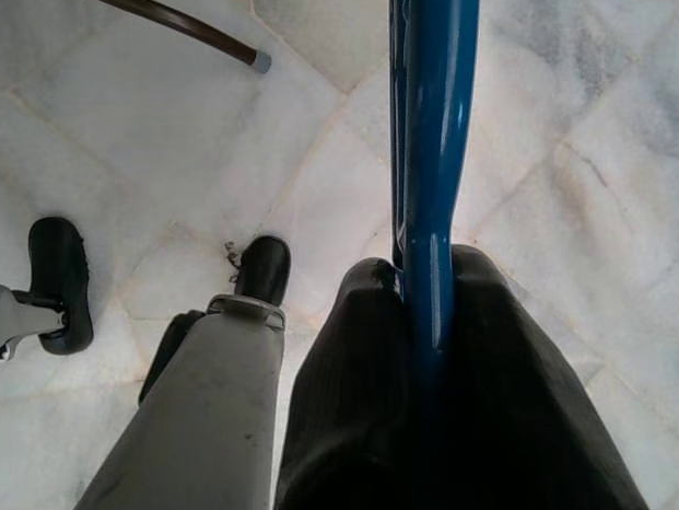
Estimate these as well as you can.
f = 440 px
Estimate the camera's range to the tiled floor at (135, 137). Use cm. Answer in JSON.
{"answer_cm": 61.2}
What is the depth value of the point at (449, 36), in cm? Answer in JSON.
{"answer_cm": 6.0}
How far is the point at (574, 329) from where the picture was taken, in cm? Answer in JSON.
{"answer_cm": 71.0}
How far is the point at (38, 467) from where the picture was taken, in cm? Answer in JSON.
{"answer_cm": 67.8}
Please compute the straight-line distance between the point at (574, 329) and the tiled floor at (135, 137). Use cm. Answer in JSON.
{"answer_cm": 72.6}
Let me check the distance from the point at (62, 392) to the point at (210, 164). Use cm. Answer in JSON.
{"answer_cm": 40.5}
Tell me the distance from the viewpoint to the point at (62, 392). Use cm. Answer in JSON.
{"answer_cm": 66.2}
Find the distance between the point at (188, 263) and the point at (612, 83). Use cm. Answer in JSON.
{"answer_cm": 68.3}
